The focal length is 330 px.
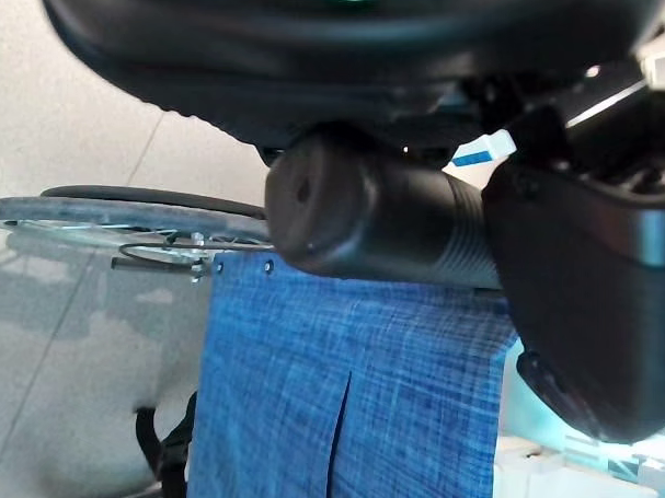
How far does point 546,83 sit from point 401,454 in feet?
0.675

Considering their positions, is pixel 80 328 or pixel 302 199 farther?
pixel 80 328

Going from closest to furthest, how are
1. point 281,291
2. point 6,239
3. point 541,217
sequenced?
point 541,217, point 281,291, point 6,239

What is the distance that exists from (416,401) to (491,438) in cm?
4.7

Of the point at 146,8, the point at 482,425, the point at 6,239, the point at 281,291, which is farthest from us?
the point at 6,239

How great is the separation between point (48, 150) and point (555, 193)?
0.720 metres

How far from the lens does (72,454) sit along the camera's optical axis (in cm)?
56.3

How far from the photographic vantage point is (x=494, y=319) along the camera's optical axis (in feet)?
0.562

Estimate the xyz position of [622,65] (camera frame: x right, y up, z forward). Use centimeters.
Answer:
(4.6, 2.9, 5.0)

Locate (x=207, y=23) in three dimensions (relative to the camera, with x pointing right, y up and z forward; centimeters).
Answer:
(-1.6, 2.8, 4.3)

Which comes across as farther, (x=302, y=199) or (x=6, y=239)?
(x=6, y=239)

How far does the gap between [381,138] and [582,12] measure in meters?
0.041

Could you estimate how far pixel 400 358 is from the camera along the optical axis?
0.209m

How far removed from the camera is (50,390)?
21.66 inches

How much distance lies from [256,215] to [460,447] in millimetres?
242

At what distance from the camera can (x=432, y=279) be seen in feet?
0.298

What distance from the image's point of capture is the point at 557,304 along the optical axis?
2.71 inches

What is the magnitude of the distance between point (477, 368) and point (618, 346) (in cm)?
11.9

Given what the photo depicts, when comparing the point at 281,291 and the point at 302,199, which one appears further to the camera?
the point at 281,291

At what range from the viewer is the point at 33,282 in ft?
1.787

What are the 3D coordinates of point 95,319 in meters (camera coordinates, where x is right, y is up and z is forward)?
(-0.406, -0.121, 0.597)

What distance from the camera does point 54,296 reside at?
0.561m

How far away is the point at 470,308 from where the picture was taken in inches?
7.26
